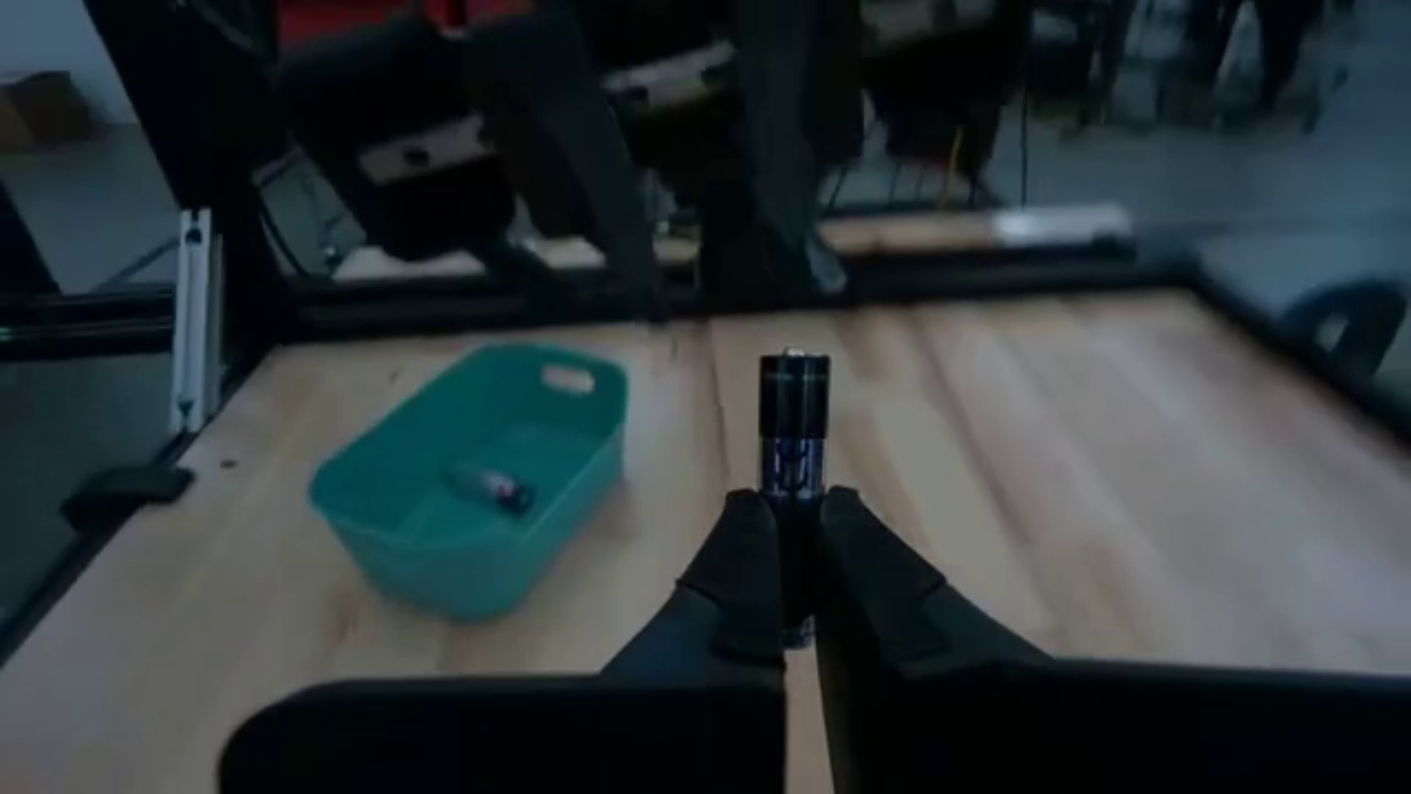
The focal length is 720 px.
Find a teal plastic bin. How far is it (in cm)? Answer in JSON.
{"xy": [516, 417], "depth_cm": 43.4}
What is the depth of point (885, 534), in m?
0.09
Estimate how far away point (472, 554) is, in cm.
29.4
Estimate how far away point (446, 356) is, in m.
0.52
